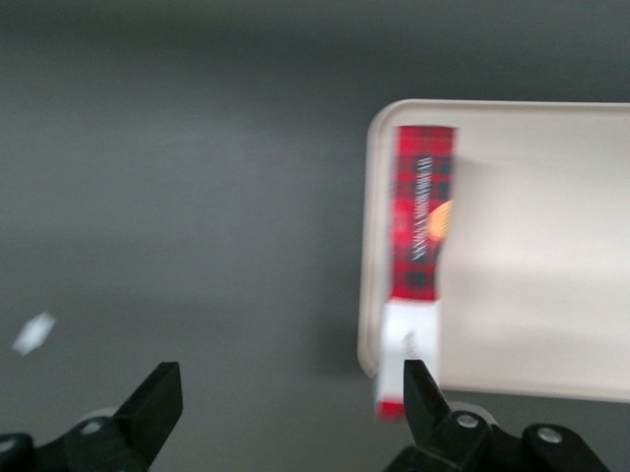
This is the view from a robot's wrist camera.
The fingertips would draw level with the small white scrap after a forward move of 241 millimetres.
